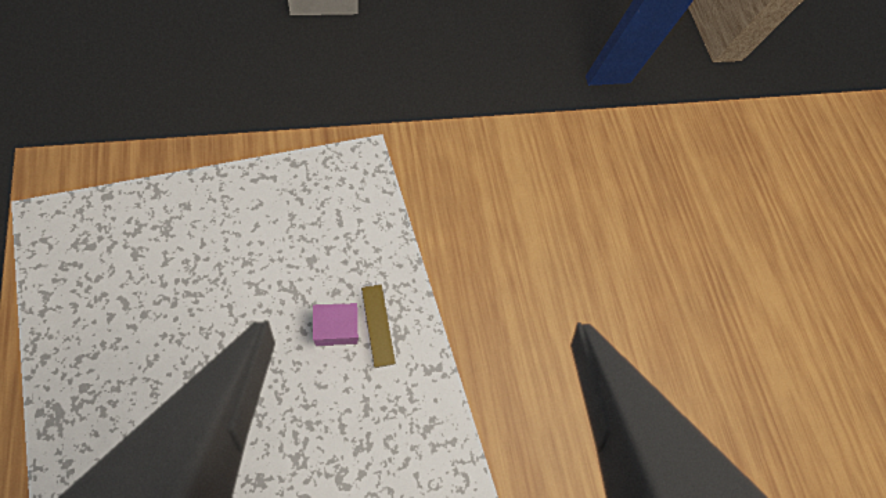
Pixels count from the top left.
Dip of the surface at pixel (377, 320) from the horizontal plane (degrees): 0°
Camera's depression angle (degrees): 67°
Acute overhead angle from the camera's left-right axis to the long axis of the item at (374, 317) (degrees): 78°
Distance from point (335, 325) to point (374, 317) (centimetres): 4.4 cm
